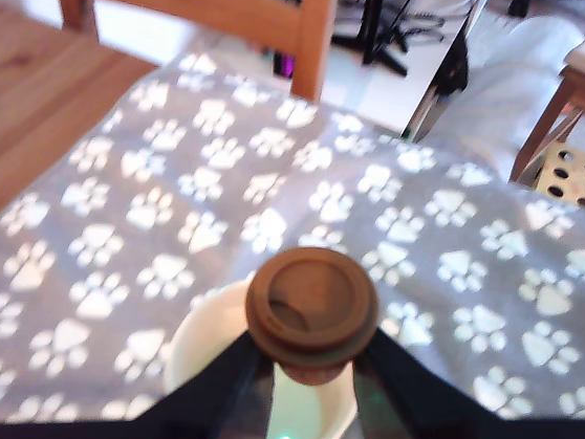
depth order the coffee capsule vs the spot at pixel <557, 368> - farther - The spot at pixel <557, 368>
